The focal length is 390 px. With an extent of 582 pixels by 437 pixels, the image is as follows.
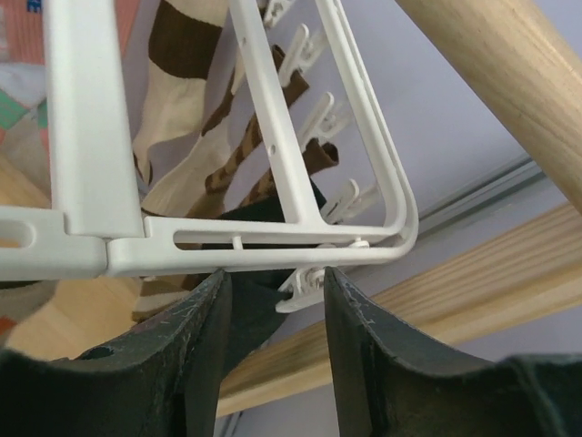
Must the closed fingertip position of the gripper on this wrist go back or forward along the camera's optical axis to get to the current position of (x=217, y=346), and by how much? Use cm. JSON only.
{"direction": "back", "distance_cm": 3.6}

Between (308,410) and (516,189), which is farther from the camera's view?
(308,410)

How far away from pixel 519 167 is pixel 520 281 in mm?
326

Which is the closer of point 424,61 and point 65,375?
point 65,375

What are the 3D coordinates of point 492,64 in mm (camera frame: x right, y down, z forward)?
(63, -48, 123)

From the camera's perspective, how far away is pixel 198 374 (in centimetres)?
8.8

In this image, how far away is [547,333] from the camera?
32.9 centimetres

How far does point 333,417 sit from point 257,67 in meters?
0.424

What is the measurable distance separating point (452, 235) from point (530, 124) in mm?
387

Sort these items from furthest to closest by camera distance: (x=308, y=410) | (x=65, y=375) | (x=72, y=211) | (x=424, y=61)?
1. (x=308, y=410)
2. (x=424, y=61)
3. (x=72, y=211)
4. (x=65, y=375)

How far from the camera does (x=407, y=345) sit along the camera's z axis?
0.078 meters

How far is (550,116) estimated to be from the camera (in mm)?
124

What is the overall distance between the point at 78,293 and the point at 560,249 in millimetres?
551

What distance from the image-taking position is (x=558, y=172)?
0.438 feet

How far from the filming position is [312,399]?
531 mm

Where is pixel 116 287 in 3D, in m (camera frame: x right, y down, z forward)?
(-0.249, 0.098, 0.558)

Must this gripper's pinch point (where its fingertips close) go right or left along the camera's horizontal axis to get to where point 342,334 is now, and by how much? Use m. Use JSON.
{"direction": "right", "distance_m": 0.018}

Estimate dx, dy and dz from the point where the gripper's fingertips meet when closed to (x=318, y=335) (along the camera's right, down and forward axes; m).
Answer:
(0.024, 0.057, 0.116)

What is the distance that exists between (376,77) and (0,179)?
50.6 centimetres

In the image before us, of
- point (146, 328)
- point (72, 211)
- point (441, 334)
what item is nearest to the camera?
point (146, 328)

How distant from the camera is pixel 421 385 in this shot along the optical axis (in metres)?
0.046

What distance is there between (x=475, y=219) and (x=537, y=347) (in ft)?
0.591

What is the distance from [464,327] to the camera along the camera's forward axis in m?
0.169

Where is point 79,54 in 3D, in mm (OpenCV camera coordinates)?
(-79, -61, 145)

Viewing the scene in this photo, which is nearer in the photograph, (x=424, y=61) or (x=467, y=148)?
(x=424, y=61)

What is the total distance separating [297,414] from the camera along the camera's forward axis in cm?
52.6

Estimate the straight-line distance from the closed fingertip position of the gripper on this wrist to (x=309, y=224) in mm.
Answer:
32
